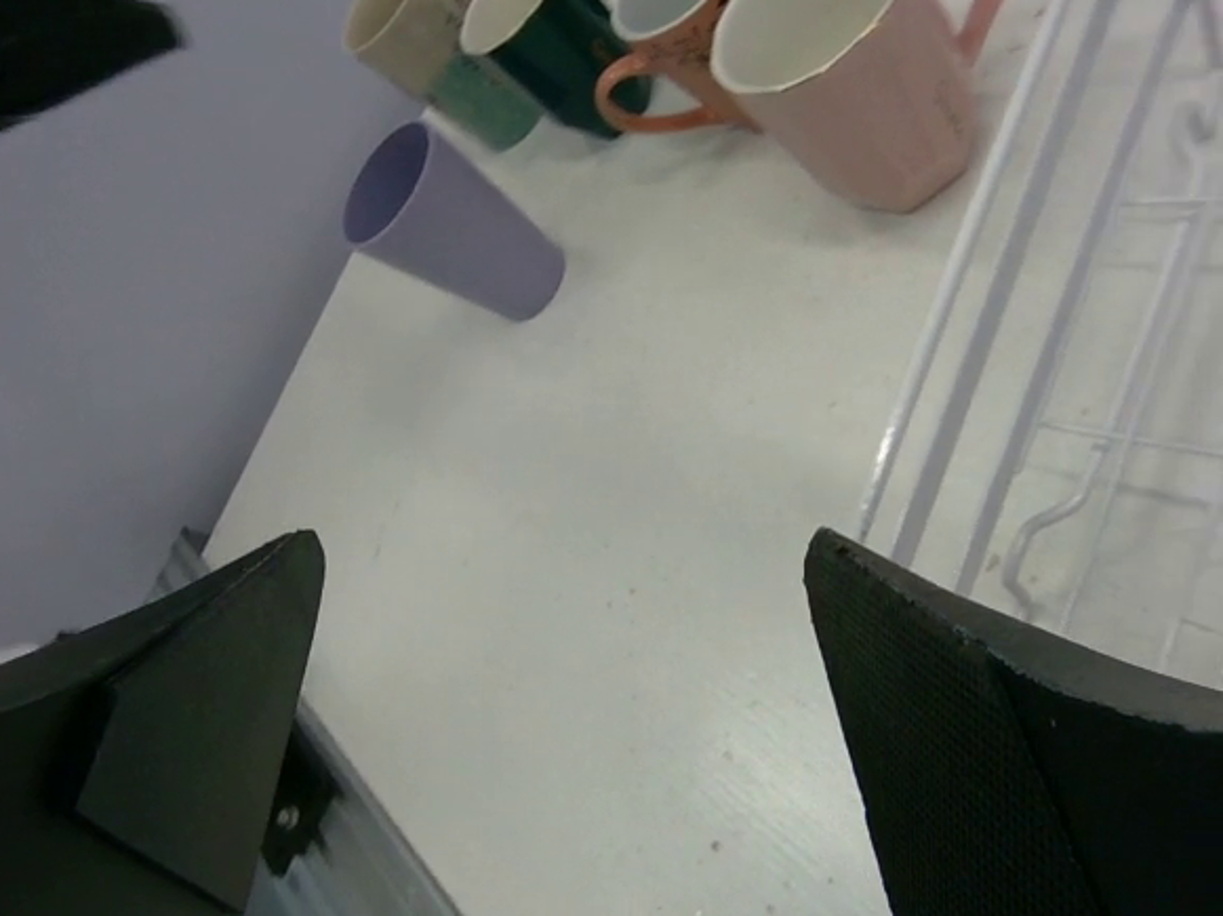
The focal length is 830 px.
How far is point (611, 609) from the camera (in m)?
0.424
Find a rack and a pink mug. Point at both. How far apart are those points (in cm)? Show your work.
Rack: at (1047, 479), depth ≈ 30.7 cm
Pink mug: at (855, 1), depth ≈ 34.4 cm
Difference in the image plane ≈ 20.7 cm
Depth difference = 34.4 − 30.7 = 3.7 cm
Straight-line distance = √(difference in the image plane² + depth difference²) = √(20.7² + 3.7²) = 21.0 cm
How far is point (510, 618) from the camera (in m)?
0.472
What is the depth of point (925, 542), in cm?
33.0
